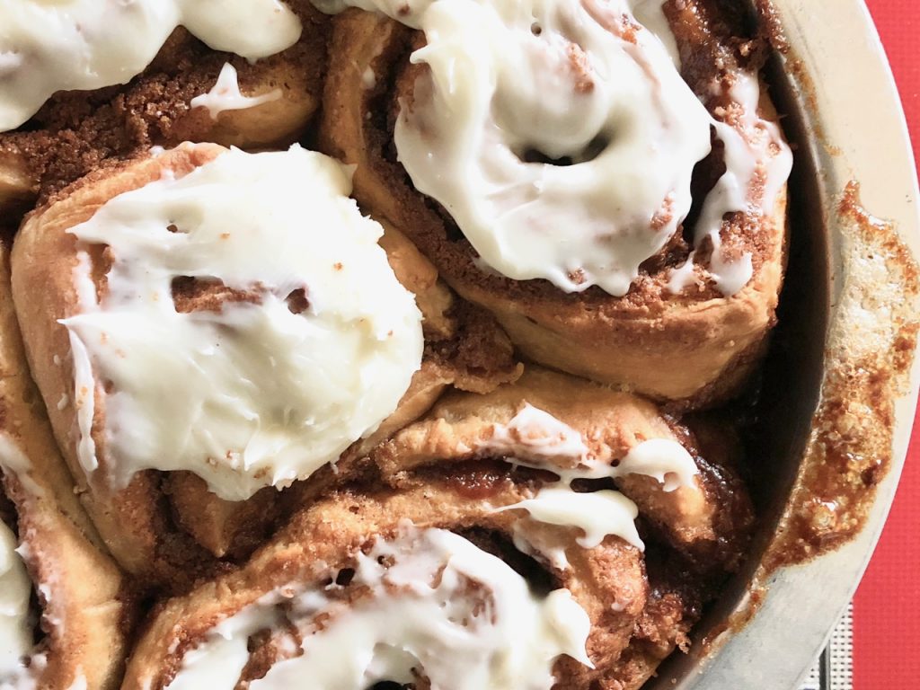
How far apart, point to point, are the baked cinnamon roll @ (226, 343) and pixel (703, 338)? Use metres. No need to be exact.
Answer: 0.08 m
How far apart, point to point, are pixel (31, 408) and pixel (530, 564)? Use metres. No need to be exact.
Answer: 0.09 m
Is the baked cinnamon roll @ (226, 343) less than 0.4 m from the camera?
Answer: yes
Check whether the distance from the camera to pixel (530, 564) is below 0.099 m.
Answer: no
